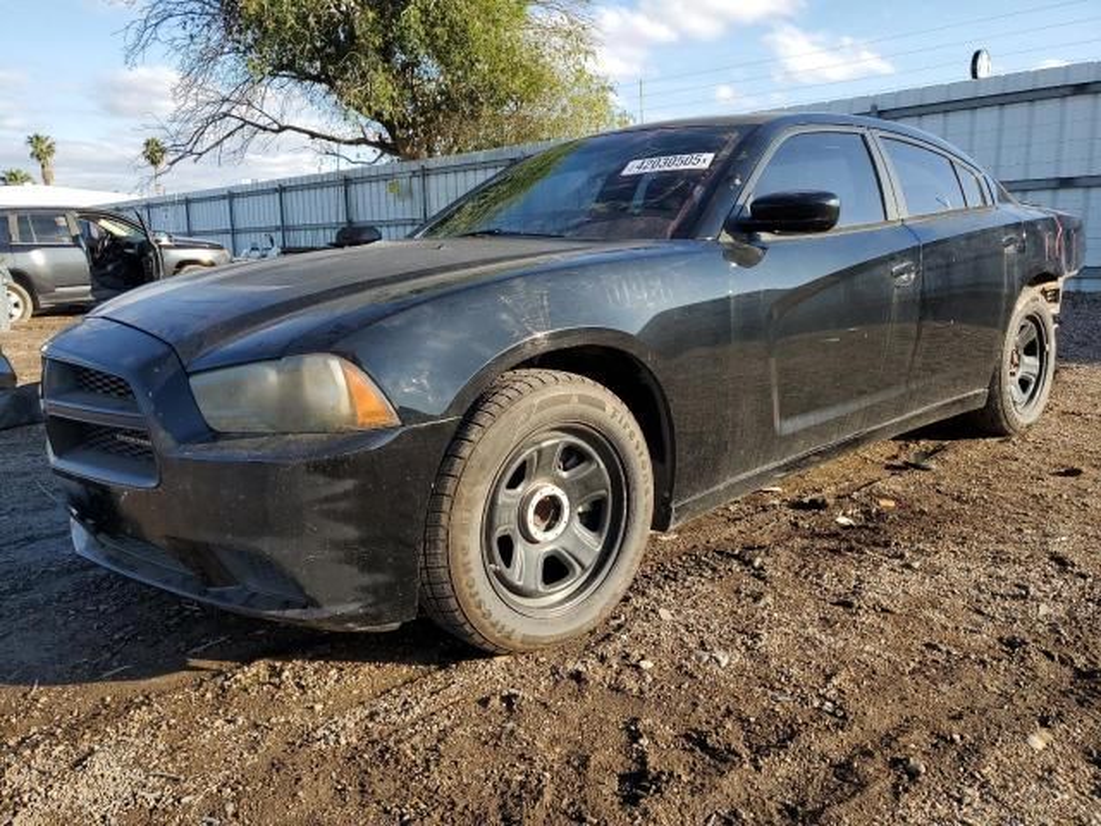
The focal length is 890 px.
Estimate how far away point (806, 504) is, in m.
3.930
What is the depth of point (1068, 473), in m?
4.270
